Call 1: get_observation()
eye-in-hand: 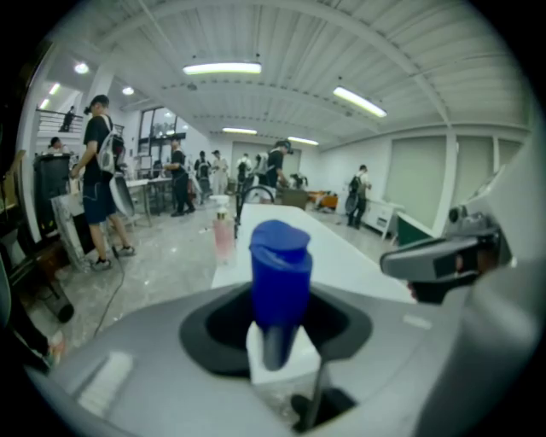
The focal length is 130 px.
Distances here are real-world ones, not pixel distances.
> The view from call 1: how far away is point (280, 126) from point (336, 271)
roughly 487.8 centimetres
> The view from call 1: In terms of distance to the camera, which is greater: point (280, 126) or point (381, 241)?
point (280, 126)
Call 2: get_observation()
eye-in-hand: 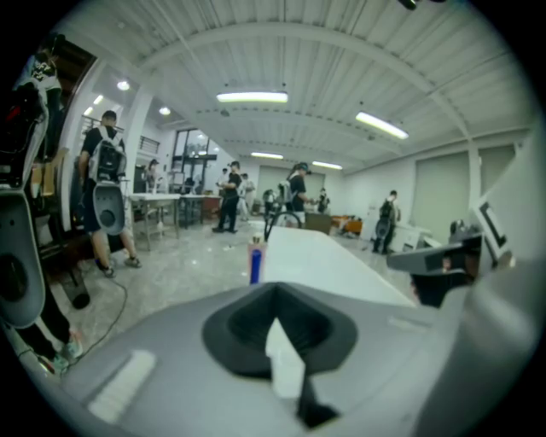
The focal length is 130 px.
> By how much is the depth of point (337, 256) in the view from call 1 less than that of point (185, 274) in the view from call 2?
59.4 centimetres
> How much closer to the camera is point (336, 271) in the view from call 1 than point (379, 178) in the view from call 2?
316.0 centimetres
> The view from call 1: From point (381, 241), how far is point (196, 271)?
roughly 330.6 centimetres
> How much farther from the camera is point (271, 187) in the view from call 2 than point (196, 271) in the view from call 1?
453.1 centimetres
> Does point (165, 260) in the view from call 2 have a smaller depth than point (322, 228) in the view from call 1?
no
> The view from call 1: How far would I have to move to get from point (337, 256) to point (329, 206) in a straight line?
roughly 458.2 centimetres
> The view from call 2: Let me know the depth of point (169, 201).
roughly 182.7 centimetres
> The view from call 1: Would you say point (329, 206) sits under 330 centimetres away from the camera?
no
